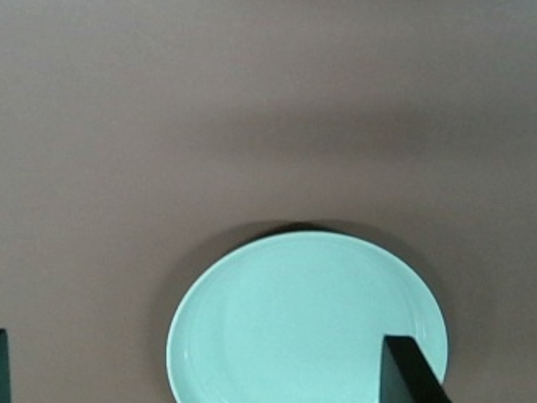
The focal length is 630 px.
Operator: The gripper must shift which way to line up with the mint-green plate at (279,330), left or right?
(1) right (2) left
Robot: 1
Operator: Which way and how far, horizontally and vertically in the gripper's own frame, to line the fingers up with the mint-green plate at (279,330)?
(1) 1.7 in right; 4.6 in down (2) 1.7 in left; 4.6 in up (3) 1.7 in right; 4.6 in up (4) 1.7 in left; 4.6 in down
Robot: 1
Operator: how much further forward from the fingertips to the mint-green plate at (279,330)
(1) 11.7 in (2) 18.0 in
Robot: 1
